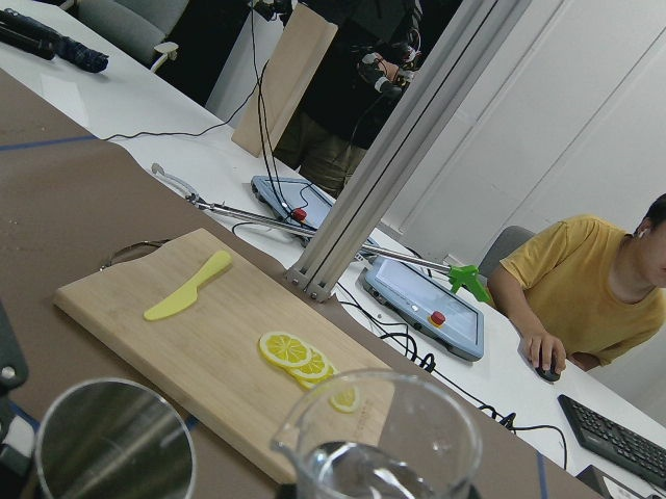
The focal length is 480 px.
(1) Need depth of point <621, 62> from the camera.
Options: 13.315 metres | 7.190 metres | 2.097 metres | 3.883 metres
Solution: 2.097 metres
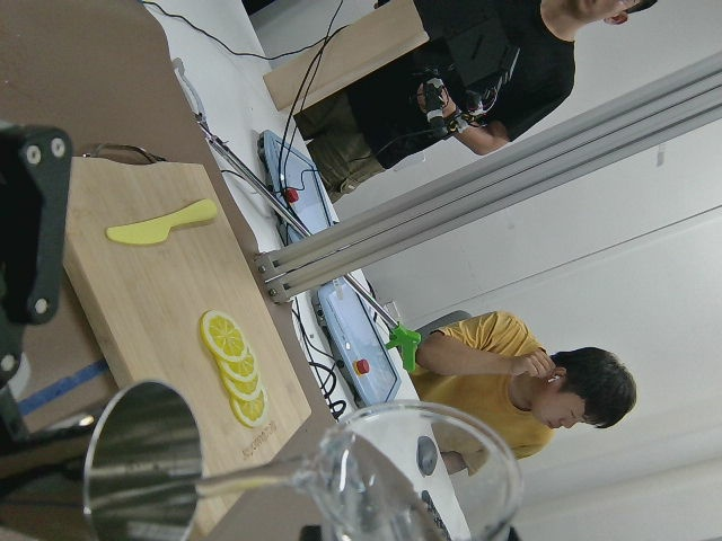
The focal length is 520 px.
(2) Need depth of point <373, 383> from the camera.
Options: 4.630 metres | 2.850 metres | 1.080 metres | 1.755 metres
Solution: 1.080 metres
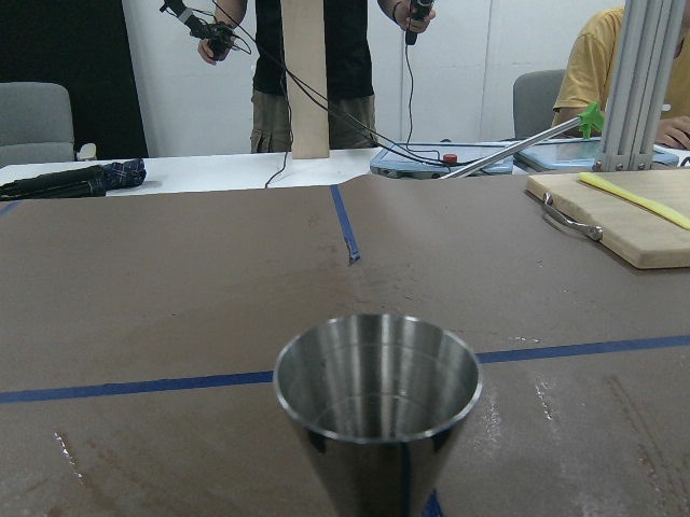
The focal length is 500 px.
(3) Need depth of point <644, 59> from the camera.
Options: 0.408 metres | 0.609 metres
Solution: 0.609 metres
